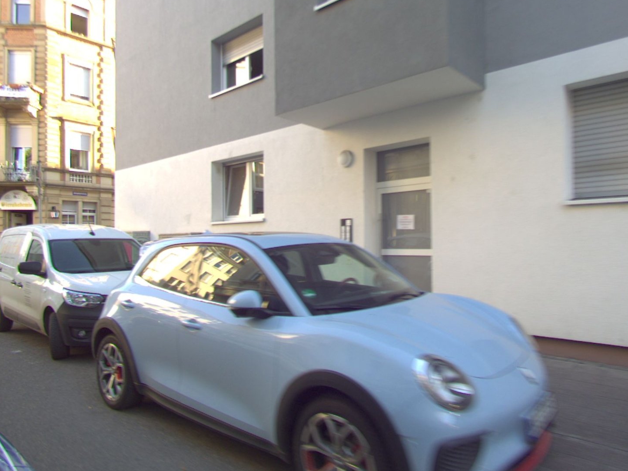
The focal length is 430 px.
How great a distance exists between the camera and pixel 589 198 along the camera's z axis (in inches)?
188

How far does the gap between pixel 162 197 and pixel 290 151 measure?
4699mm

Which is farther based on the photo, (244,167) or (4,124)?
(4,124)

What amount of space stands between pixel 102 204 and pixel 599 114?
2619 cm

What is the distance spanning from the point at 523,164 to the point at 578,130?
701 millimetres

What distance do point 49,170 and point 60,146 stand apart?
1.48m

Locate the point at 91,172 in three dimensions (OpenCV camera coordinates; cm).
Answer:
(-1255, -347, 2560)

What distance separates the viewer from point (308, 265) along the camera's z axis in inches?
122

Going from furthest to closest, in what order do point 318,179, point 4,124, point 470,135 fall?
point 4,124 > point 318,179 > point 470,135

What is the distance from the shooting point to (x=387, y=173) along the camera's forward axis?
682cm

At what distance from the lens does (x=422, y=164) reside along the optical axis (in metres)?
6.32

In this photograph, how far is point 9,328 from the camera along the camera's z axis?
311 inches

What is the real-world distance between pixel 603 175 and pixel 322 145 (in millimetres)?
4161

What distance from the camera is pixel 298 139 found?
25.4ft

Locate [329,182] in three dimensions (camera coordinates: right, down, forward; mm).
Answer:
(264, -856, 7216)

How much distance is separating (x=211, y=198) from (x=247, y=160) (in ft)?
3.93

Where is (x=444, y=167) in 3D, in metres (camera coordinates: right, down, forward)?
(1.77, -0.89, 5.72)

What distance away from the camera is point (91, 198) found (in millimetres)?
25606

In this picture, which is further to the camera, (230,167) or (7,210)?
(7,210)

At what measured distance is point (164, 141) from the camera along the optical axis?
1101 cm

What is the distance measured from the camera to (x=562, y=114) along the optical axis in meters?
4.71

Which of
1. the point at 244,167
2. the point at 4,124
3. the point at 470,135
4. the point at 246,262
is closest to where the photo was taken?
the point at 246,262

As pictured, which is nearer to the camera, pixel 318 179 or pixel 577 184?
pixel 577 184
